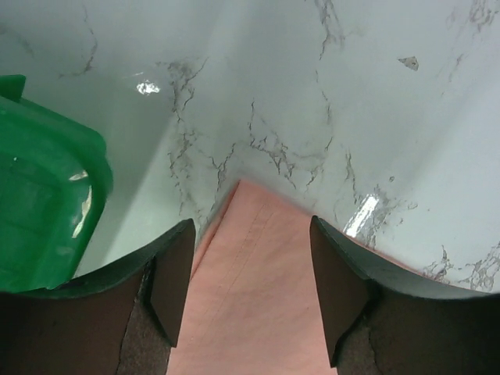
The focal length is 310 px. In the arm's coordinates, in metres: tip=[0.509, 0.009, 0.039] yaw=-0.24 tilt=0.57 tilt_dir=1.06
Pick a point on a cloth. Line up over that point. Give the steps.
Cloth: at (252, 318)
Going straight down, the gripper lands at: (245, 210)
Gap right in the picture ≈ 0.004 m
Gap up in the picture ≈ -0.078 m
Picture right, in the arm's axes = (cos(yaw), sin(yaw)) = (cos(-0.24), sin(-0.24)) = (0.971, -0.238)
Picture up, in the arm's axes = (-sin(yaw), cos(yaw)) = (0.238, 0.971)
Move = gap right × picture right + gap up × picture up = 0.004 × (0.971, -0.238) + (-0.078) × (0.238, 0.971) = (-0.015, -0.077) m
New position = tip + move = (0.509, 0.009) + (-0.015, -0.077) = (0.494, -0.068) m
Length of the move = √((-0.015)² + (-0.077)²) = 0.078 m
Lined up to begin with (within 0.02 m)? 0.078 ≥ 0.02, so no
